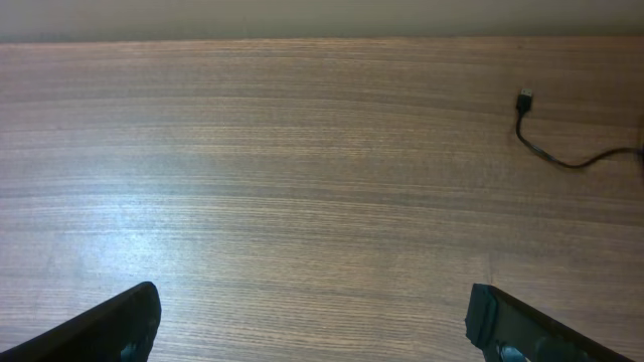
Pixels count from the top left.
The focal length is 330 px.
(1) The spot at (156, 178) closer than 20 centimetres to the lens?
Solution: No.
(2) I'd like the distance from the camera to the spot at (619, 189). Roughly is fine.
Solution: 35 centimetres.
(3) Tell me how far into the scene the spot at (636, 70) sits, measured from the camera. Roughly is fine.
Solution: Looks like 40 centimetres.
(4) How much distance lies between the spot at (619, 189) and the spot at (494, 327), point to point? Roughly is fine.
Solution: I'd say 39 centimetres.
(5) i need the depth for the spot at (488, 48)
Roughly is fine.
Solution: It's about 42 centimetres away.
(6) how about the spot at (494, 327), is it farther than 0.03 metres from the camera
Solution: Yes.
